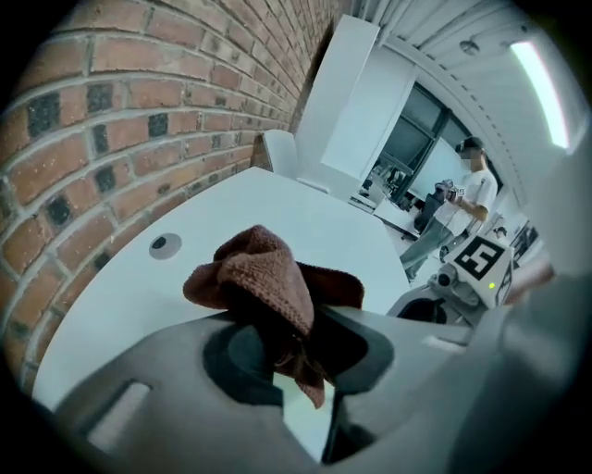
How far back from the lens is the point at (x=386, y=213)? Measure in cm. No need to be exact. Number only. 247
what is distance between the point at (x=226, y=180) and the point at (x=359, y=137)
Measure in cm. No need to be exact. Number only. 215
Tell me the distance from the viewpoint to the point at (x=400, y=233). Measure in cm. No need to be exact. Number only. 248
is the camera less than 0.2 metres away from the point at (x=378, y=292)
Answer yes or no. No
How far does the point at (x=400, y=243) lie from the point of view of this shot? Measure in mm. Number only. 2149
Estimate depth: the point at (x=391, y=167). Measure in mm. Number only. 2221
